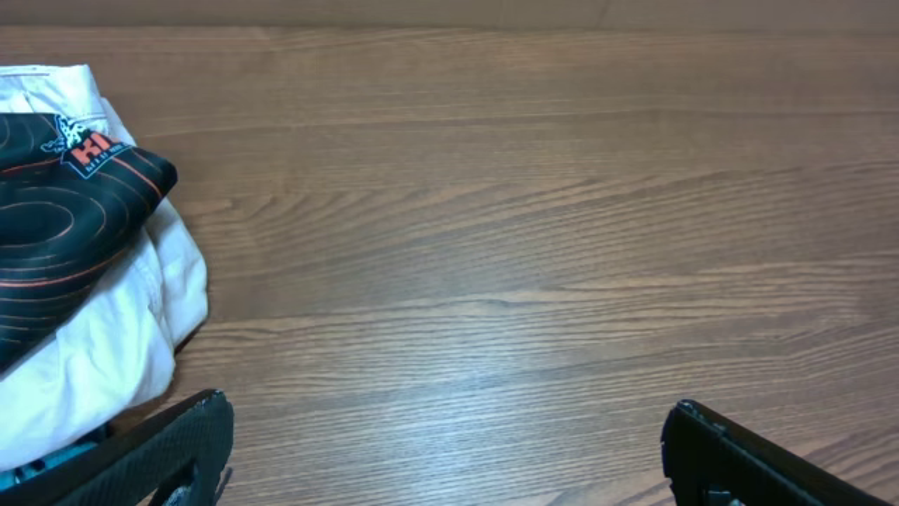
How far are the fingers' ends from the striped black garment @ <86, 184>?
31.3 cm
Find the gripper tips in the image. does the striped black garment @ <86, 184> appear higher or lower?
higher
